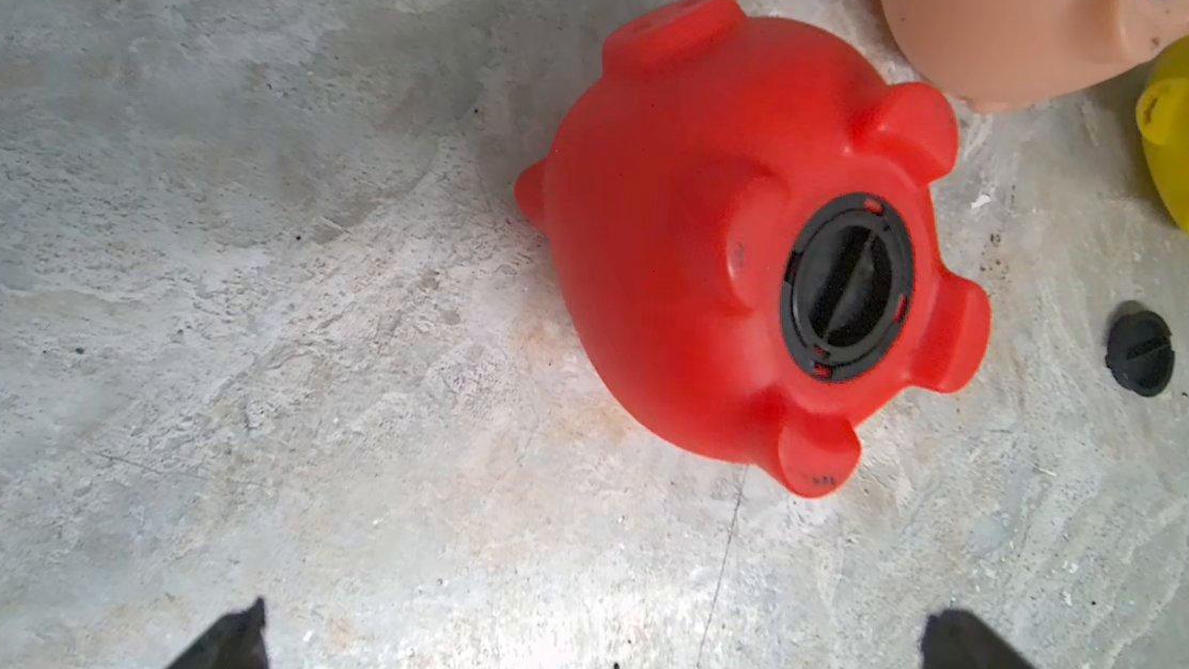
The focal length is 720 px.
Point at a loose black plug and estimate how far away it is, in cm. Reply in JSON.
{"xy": [1136, 352], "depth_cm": 33.4}
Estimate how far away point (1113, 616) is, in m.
0.33
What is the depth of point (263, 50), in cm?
21.8
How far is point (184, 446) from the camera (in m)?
0.20
